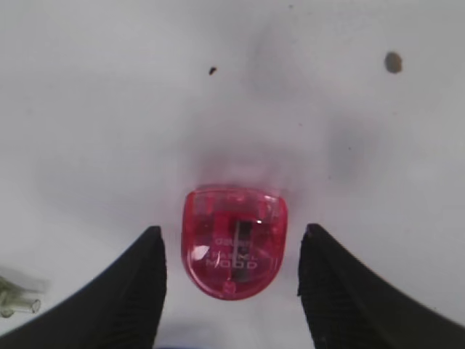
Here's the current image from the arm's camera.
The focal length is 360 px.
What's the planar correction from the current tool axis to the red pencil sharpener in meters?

0.001 metres right and 0.002 metres down.

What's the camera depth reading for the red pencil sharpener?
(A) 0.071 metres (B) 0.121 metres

B

